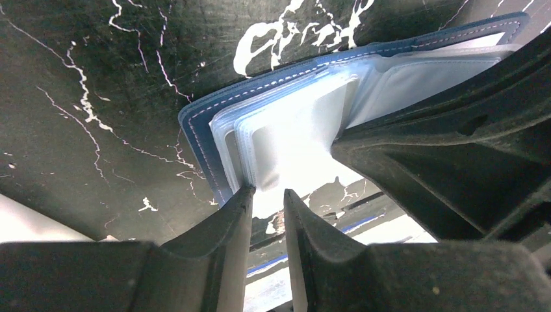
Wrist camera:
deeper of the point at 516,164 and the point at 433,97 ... The point at 433,97
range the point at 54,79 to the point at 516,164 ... 14.5 cm
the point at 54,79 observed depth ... 7.9 cm
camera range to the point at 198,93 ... 10.3 cm
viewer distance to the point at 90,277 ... 3.1 cm
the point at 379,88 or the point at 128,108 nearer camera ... The point at 128,108
